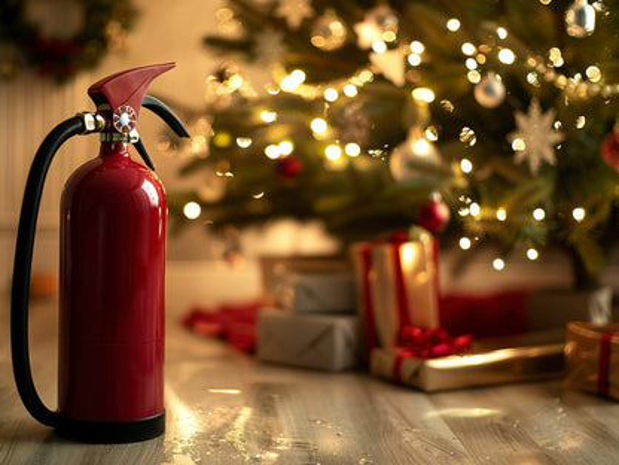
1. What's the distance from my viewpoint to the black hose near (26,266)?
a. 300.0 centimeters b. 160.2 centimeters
b
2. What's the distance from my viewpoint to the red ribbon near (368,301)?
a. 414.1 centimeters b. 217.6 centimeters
b
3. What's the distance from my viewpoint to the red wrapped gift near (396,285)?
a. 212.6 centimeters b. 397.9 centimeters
a
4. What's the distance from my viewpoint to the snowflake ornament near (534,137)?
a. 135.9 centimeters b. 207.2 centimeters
b
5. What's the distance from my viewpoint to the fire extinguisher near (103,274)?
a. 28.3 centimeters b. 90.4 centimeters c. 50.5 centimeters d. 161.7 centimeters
d
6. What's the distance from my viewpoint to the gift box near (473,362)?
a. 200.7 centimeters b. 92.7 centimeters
a
